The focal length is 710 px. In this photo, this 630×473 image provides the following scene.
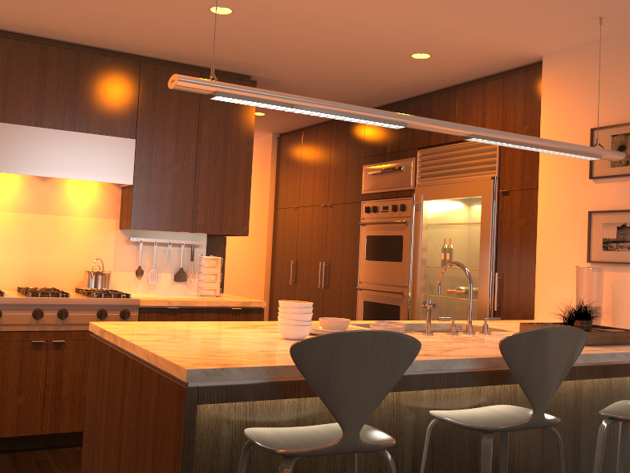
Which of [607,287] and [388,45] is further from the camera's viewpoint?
[388,45]

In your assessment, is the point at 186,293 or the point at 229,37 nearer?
the point at 229,37

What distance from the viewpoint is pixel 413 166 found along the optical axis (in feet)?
18.7

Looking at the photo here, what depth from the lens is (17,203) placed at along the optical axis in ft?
15.9

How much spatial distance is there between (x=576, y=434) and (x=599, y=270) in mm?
1001

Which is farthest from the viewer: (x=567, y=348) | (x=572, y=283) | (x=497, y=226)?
(x=497, y=226)

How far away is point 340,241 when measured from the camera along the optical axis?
6625mm

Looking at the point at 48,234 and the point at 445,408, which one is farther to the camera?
the point at 48,234

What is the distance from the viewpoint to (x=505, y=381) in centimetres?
259

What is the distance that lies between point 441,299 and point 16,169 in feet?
10.1

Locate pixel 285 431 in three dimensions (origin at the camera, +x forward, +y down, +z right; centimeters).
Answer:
(235, 64, -10)

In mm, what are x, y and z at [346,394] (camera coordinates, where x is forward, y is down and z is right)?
(2039, 450, 89)

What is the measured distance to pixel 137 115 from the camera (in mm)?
4940

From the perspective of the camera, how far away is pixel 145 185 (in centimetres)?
497

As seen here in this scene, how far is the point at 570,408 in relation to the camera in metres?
3.19

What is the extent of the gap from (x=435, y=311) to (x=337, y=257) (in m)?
1.51

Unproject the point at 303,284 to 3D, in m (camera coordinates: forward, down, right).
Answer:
(7.21, 0.49, -0.11)

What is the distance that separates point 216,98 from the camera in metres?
2.72

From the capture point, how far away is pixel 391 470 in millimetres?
2194

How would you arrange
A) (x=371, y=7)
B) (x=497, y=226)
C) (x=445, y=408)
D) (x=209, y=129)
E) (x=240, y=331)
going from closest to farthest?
(x=445, y=408), (x=240, y=331), (x=371, y=7), (x=497, y=226), (x=209, y=129)

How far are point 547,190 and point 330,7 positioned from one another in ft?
5.80

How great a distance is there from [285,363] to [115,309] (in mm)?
2600

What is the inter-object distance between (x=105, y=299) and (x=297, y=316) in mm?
2097
